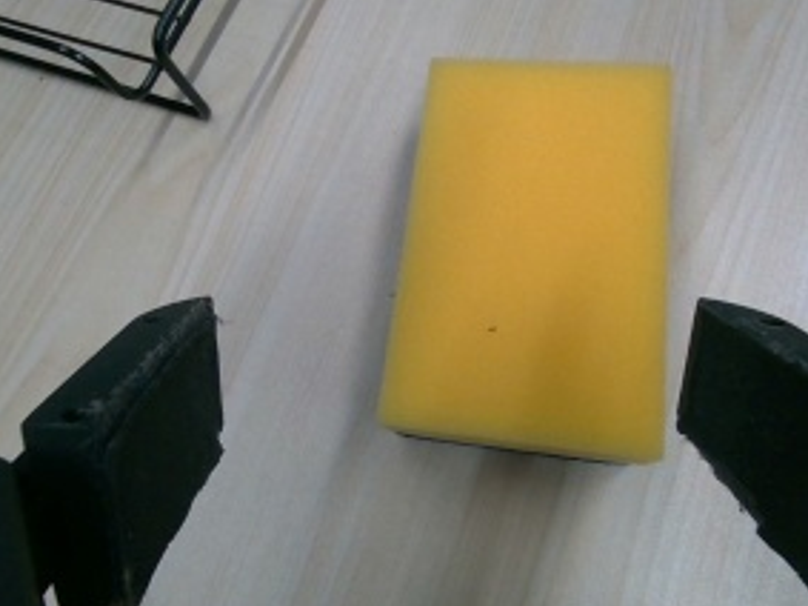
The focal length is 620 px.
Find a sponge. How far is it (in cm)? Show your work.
Location: (535, 252)
Endpoints: (521, 450), (532, 64)
Span in pixels = sqrt((532 - 521)**2 + (450 - 64)**2) = 386 px
Real span ~ 10.8 cm
Distance from the camera = focal length * real span / span in pixels = 620 * 10.8 / 386 = 17.3 cm
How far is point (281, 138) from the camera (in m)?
0.23
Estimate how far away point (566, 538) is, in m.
0.17
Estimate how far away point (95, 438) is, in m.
0.06
